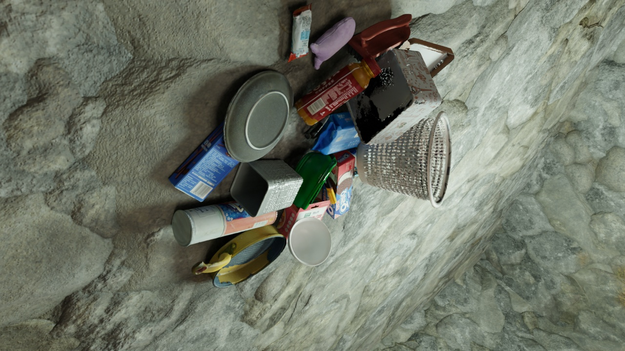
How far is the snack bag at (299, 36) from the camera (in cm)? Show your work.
Opposite edges: (303, 6), (298, 58)
Real size ~ 9.0 cm
Size in the image = sqrt((303 - 298)**2 + (58 - 6)**2) = 52 px
Focal length ~ 450 px
Depth = focal length * real size / size in the image = 450 * 9.0 / 52 = 77.9 cm
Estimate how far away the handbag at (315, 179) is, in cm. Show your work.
Opposite edges: (329, 154), (297, 207)
Real size ~ 14.0 cm
Size in the image = sqrt((329 - 297)**2 + (207 - 154)**2) = 62 px
Depth = focal length * real size / size in the image = 450 * 14.0 / 62 = 101.6 cm
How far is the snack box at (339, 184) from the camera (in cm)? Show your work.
Opposite edges: (343, 150), (335, 218)
Real size ~ 17.6 cm
Size in the image = sqrt((343 - 335)**2 + (218 - 150)**2) = 68 px
Depth = focal length * real size / size in the image = 450 * 17.6 / 68 = 116.5 cm
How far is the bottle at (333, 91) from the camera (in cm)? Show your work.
Opposite edges: (299, 116), (376, 62)
Real size ~ 18.0 cm
Size in the image = sqrt((376 - 299)**2 + (116 - 62)**2) = 94 px
Depth = focal length * real size / size in the image = 450 * 18.0 / 94 = 86.2 cm
